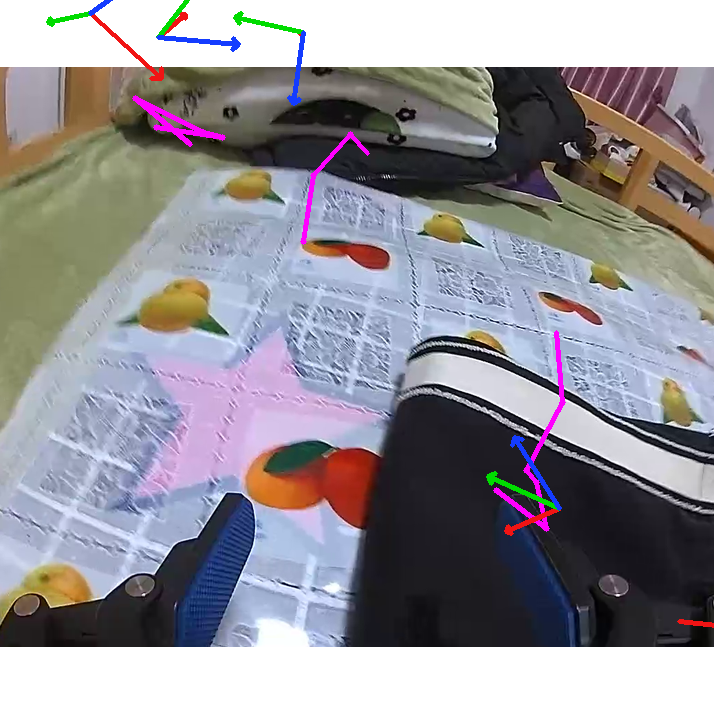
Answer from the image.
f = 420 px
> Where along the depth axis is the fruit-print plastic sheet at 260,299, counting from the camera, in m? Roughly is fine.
Roughly 0.32 metres.
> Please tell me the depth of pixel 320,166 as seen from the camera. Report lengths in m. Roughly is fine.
Roughly 0.52 metres.
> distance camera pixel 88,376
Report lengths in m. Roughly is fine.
Roughly 0.23 metres.
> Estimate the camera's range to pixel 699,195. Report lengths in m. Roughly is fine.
Roughly 1.55 metres.
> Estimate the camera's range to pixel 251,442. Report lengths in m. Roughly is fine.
Roughly 0.23 metres.
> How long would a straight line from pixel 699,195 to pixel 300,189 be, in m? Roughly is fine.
Roughly 2.23 metres.
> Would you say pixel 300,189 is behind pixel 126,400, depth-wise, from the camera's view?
Yep.
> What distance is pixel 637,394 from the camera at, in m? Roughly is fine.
Roughly 0.35 metres.
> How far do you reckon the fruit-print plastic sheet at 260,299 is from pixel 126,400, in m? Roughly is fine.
Roughly 0.13 metres.
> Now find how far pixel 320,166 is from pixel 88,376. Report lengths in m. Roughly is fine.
Roughly 0.41 metres.
